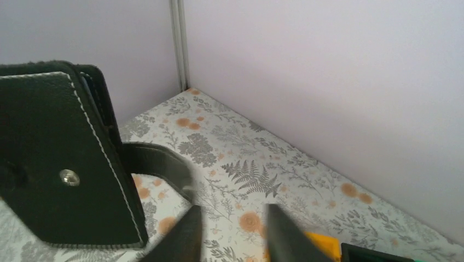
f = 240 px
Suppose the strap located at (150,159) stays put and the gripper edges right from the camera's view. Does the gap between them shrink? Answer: No.
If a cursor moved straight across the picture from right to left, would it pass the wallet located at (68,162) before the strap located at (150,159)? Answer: No.
